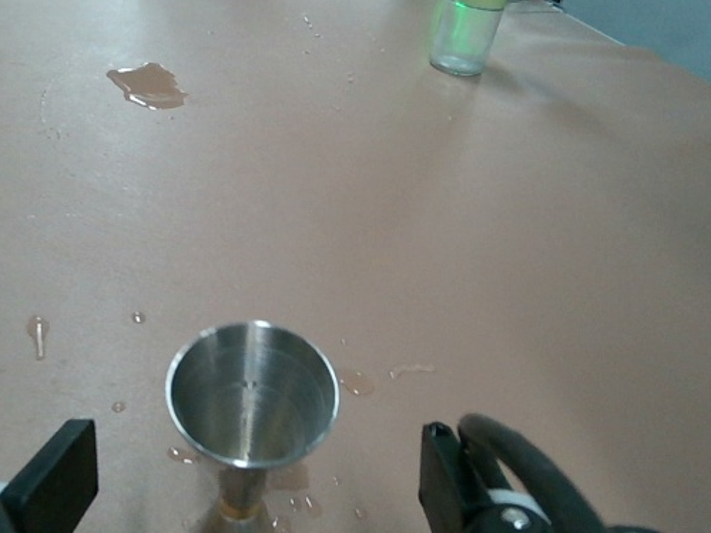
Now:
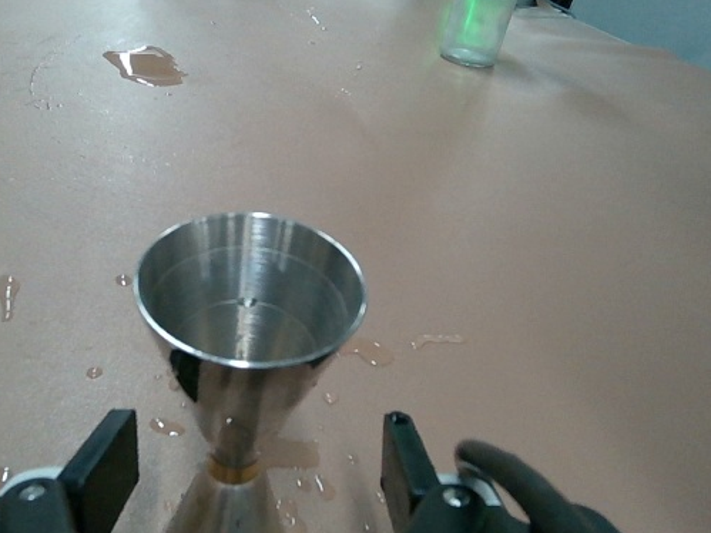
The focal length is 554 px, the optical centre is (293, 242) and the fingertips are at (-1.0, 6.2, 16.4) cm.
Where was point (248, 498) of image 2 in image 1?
[250, 528]
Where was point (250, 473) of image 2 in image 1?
[251, 511]
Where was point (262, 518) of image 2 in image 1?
out of view
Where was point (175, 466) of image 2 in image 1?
[190, 490]
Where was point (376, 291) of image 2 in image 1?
[361, 322]
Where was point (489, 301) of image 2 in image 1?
[462, 329]
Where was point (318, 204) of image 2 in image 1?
[311, 235]
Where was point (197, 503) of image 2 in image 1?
[210, 530]
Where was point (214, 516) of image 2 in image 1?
out of view
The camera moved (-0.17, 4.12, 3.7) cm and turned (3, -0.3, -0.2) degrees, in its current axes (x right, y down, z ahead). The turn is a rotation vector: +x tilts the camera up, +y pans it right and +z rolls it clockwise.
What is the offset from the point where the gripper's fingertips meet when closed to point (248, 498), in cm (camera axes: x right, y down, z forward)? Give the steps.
In image 1: (250, 528)
Lens distortion: small
Corrected for the turn = (250, 528) rotated by (-3, 0.3, 0.2) degrees = (251, 566)
Disparity in y = 566 − 498 = 68 px
Pixels from centre = 566 − 242 = 324 px
Depth = (focal length × move down − pixels from centre × move ahead) ÷ disparity = (554 × 4.12 − 324 × 3.7) ÷ 68 = (2282.48 − 1198.8) ÷ 68 = 1083.68 ÷ 68 = 15.9 cm
Right of the camera = (x − centre x) × depth ÷ focal length = (248 − 293) × 15.9 ÷ 554 = -1.3 cm
Down from the camera = (y − centre y) × depth ÷ focal length = (498 − 242) × 15.9 ÷ 554 = 7.3 cm
From the fingertips = (right, down, depth) − fingertips = (-1.3, 7.3, 15.9) − (-1.0, 6.2, 16.4) = (-0.3, 1.1, -0.5) cm
If I closed now, would that point be between the fingertips? maybe
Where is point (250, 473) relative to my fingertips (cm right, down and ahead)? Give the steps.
In image 1: (251, 511)
Lens distortion: small
Corrected for the turn = (251, 511) rotated by (-3, 0.3, 0.2) degrees = (252, 548)
Disparity in y = 548 − 473 = 75 px
Pixels from centre = 548 − 242 = 306 px
Depth = (focal length × move down − pixels from centre × move ahead) ÷ disparity = (554 × 4.12 − 306 × 3.7) ÷ 75 = (2282.48 − 1132.2) ÷ 75 = 1150.28 ÷ 75 = 15.3 cm
Right of the camera = (x − centre x) × depth ÷ focal length = (250 − 293) × 15.3 ÷ 554 = -1.2 cm
Down from the camera = (y − centre y) × depth ÷ focal length = (473 − 242) × 15.3 ÷ 554 = 6.4 cm
From the fingertips = (right, down, depth) − fingertips = (-1.2, 6.4, 15.3) − (-1.0, 6.2, 16.4) = (-0.2, 0.2, -1.1) cm
If I closed now, would that point be between the fingertips? yes
